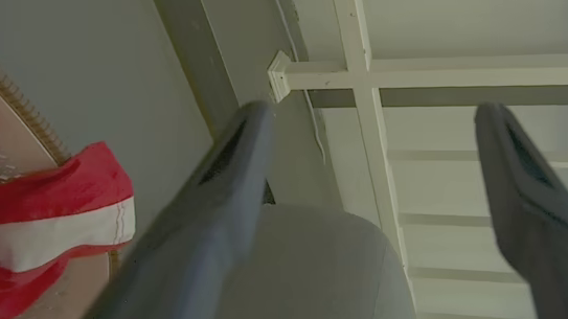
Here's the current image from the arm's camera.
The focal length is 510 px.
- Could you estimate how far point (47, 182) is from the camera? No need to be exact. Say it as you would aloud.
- Four hundred thirty-three millimetres.
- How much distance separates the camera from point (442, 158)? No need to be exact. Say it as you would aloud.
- Nine hundred ninety-two millimetres.
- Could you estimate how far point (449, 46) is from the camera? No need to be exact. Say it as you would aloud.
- One thousand seventy-one millimetres.
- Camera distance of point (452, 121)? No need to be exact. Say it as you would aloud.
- One thousand one hundred forty millimetres.
